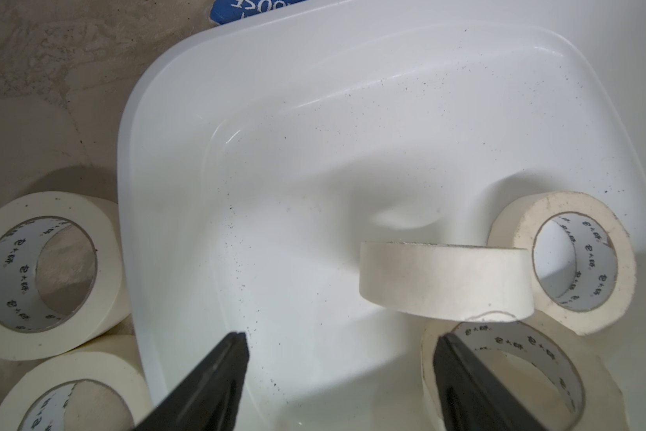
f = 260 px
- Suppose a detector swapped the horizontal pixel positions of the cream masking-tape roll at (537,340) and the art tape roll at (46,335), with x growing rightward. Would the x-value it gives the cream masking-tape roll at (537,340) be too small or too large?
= too small
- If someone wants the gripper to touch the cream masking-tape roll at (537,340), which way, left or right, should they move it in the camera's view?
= right
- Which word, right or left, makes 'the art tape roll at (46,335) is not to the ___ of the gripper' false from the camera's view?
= left
